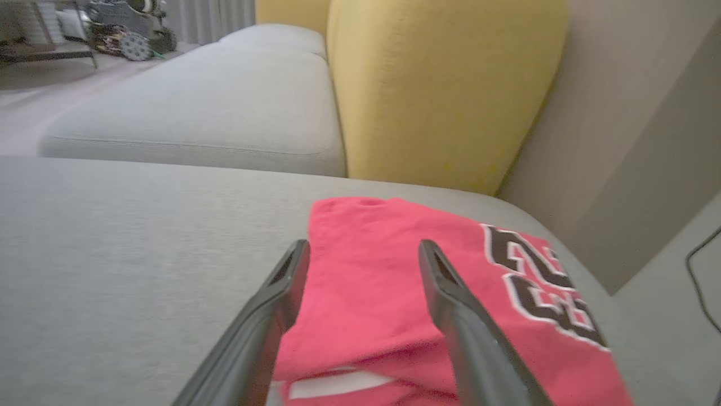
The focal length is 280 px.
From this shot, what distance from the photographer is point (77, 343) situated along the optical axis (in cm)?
16.4

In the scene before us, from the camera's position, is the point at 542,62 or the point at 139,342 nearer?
the point at 139,342

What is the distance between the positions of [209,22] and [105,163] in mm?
3468

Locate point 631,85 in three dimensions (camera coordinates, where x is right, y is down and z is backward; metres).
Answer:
(0.351, -0.182, -0.343)

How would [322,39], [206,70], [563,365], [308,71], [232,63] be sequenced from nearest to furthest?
[563,365] < [206,70] < [232,63] < [308,71] < [322,39]

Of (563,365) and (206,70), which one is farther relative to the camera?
(206,70)

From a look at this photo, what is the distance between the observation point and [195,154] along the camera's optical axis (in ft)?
1.61

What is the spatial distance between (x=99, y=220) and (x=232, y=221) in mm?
116

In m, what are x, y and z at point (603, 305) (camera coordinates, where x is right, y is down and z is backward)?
(0.255, 0.084, -0.284)

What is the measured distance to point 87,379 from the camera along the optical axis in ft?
0.50

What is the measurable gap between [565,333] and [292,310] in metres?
0.16

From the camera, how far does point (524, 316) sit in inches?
6.26

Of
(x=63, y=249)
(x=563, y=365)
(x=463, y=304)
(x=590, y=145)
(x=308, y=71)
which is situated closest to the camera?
(x=463, y=304)

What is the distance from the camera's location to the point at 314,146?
563mm

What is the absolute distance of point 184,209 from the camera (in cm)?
27.8

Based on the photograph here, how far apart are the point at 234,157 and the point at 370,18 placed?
34.3 centimetres

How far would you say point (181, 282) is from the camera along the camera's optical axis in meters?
0.21

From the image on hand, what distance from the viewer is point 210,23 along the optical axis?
2.83 metres

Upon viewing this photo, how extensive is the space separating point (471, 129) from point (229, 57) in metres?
0.88

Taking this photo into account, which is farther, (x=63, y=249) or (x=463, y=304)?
(x=63, y=249)

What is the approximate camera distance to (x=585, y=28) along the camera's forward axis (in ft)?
1.34

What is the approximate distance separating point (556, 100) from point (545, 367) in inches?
18.89

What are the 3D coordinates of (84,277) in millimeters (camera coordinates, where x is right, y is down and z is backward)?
(-206, 39, -198)
